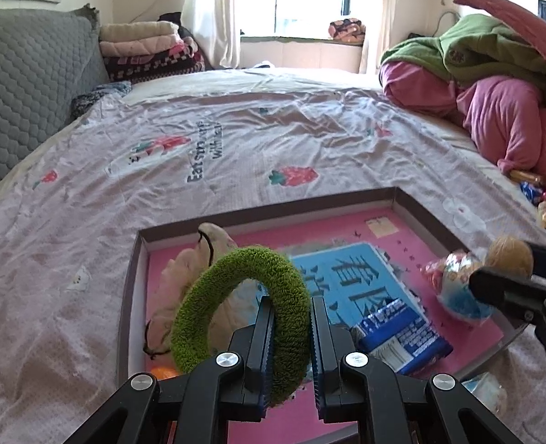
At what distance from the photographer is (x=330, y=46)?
2.447 metres

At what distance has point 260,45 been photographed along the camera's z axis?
234.5 cm

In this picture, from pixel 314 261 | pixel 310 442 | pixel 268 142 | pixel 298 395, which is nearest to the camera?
pixel 310 442

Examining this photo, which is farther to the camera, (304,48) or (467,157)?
(304,48)

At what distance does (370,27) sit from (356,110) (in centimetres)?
248.1

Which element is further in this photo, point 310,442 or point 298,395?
point 298,395

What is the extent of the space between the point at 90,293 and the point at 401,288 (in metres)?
0.294

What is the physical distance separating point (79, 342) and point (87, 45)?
1.509 meters

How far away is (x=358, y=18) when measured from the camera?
2.399 m

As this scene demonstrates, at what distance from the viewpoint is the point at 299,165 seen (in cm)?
43.6

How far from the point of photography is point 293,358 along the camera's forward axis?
0.326 feet

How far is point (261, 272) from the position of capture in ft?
0.394

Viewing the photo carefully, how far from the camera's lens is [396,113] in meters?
0.635

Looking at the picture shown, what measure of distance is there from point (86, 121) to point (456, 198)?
34.98 inches

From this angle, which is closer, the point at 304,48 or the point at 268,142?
the point at 268,142

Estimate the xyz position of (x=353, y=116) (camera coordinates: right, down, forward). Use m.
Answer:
(0.194, -0.262, 0.639)

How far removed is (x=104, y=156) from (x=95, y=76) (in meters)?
1.167

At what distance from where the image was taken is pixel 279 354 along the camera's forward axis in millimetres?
100

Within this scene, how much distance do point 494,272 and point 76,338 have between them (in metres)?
0.301

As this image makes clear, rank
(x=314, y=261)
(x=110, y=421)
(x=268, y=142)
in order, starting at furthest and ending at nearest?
1. (x=268, y=142)
2. (x=314, y=261)
3. (x=110, y=421)

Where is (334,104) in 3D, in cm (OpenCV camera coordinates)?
(16.5, -32.8, 72.2)

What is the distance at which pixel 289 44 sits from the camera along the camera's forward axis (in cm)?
238.3

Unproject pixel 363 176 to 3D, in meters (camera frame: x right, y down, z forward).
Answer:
(0.139, -0.070, 0.414)
